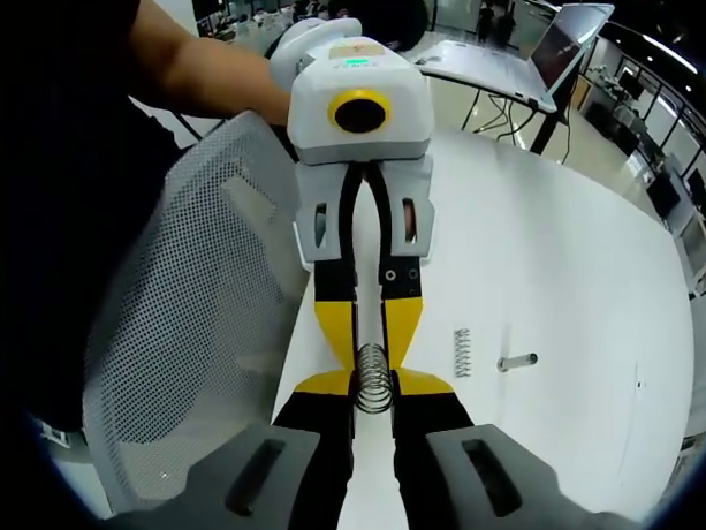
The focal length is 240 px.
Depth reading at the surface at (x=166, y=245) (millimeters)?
162

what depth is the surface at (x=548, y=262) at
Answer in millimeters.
272

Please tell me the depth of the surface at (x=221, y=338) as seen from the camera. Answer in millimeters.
219

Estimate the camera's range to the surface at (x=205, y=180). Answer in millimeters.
182

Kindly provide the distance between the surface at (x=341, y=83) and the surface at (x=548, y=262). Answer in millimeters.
354

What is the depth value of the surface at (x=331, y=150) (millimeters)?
119

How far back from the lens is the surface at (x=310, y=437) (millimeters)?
55

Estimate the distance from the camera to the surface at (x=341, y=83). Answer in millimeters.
78

